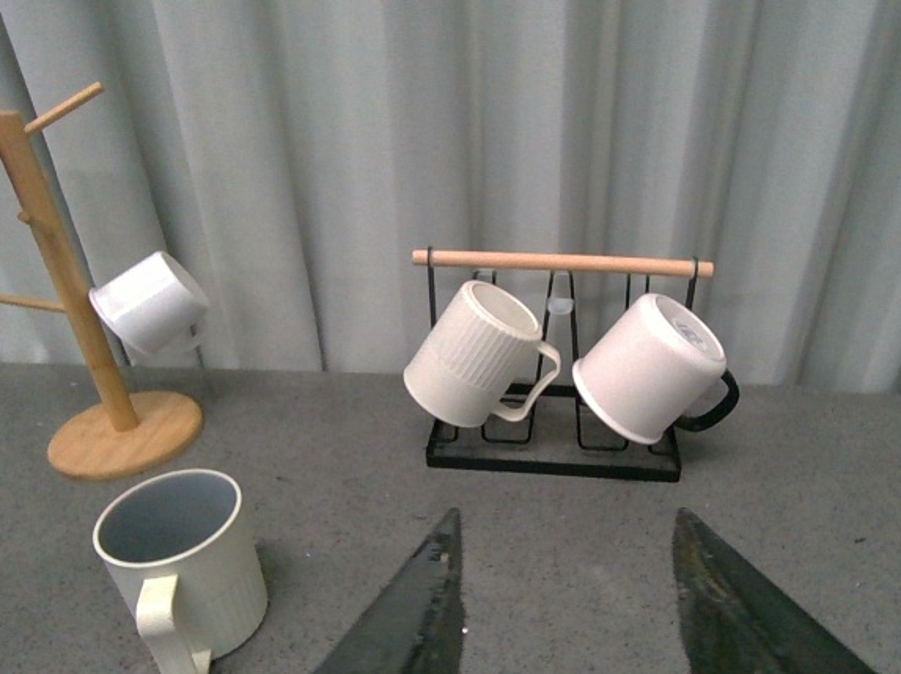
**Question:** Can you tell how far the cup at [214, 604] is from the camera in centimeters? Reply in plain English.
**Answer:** About 36.8 centimeters from the camera.

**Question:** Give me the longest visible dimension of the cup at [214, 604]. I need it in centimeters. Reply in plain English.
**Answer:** Estimated 11.8 centimeters.

